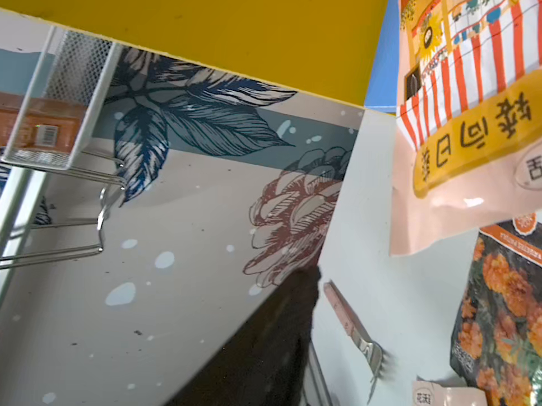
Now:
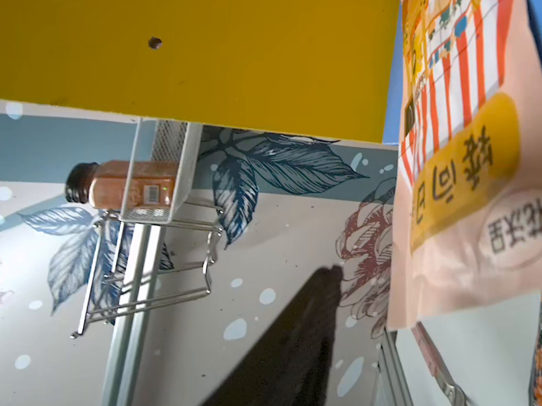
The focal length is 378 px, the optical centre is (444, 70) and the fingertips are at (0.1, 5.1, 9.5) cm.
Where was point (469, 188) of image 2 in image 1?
[504, 136]
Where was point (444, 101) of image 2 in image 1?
[473, 72]
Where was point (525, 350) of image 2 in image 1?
[453, 303]
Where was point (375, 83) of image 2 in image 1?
[359, 52]
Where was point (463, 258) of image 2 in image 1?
[495, 187]
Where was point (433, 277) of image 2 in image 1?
[459, 204]
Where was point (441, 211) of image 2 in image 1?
[471, 155]
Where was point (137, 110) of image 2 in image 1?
[130, 36]
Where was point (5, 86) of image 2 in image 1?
out of view
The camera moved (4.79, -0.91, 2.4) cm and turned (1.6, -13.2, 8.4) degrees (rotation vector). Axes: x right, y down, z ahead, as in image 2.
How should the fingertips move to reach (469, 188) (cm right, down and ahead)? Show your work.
In image 1: (504, 136)
Lens distortion: small
Corrected for the turn = (504, 136) rotated by (-1.6, 13.2, -8.4) degrees = (610, 135)
Parallax in x = 610 − 469 = 141 px
Pixels from centre = 610 − 444 = 166 px
Depth = (focal length × move right − pixels from centre × move ahead) / parallax = (378 × 4.79 − 166 × 2.4) / 141 = (1810.62 − 398.4) / 141 = 1412.22 / 141 = 10.0 cm
Right of the camera ≈ 0.7 cm
Down from the camera ≈ 2.9 cm
Offset = (right, down, depth) − fingertips = (0.7, 2.9, 10.0) − (0.1, 5.1, 9.5) = (0.6, -2.2, 0.5) cm
If I closed now, would that point be between the fingertips? maybe
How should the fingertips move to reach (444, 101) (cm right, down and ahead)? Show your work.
In image 1: (473, 72)
Lens distortion: small
Corrected for the turn = (473, 72) rotated by (-1.6, 13.2, -8.4) degrees = (564, 72)
Parallax in x = 564 − 444 = 120 px
Pixels from centre = 564 − 444 = 120 px
Depth = (focal length × move right − pixels from centre × move ahead) / parallax = (378 × 4.79 − 120 × 2.4) / 120 = (1810.62 − 288) / 120 = 1522.62 / 120 = 12.7 cm
Right of the camera = (x − centre x) × depth / focal length = (444 − 444) × 12.7 / 378 = 0.0 cm
Down from the camera = (y − centre y) × depth / focal length = (101 − 70) × 12.7 / 378 = 1.0 cm
Offset = (right, down, depth) − fingertips = (0.0, 1.0, 12.7) − (0.1, 5.1, 9.5) = (-0.1, -4.1, 3.2) cm
If I closed now, would that point be between the fingertips? no
